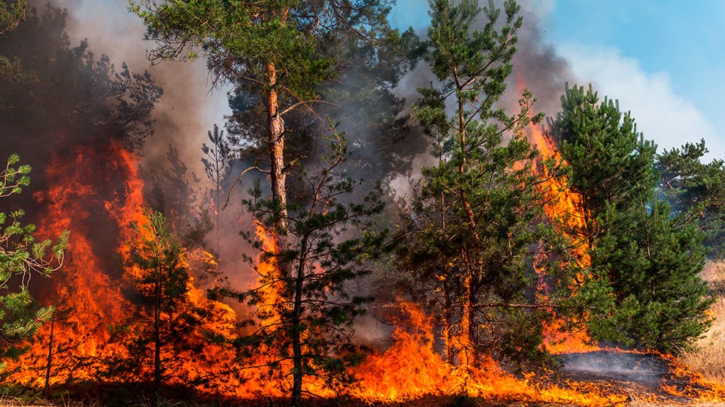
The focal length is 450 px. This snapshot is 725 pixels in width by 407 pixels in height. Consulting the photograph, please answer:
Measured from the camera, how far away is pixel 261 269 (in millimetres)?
15633

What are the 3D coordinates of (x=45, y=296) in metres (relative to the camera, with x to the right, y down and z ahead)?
(-9.68, 2.85, 13.67)

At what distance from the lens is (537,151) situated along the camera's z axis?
9586 mm

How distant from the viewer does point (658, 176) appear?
1494 cm

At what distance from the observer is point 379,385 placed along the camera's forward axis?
11648 mm

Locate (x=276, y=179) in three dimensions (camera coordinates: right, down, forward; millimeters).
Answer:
(-2250, -622, 11727)

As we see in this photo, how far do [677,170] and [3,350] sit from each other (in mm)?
29334

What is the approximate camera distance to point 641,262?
40.0 feet

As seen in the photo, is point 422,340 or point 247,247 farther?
point 247,247

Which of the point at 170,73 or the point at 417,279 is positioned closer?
the point at 417,279

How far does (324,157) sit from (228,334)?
235 inches

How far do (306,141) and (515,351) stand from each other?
42.5 feet

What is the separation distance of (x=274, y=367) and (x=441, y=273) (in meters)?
4.68

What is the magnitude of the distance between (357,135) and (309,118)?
2.23 m

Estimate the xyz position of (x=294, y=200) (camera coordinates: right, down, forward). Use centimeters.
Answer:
(-271, -13, 1794)

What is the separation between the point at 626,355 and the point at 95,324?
1665 centimetres

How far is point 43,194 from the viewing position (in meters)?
15.0

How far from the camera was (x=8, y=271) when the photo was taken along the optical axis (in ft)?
20.6

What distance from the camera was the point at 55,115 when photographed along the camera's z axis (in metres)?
15.8

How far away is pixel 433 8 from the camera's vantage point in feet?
37.6

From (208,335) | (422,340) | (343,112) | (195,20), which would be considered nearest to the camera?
(208,335)

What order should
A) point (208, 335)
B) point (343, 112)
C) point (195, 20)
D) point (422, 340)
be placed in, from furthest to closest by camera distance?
point (343, 112) → point (422, 340) → point (195, 20) → point (208, 335)

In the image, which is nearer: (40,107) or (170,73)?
(40,107)
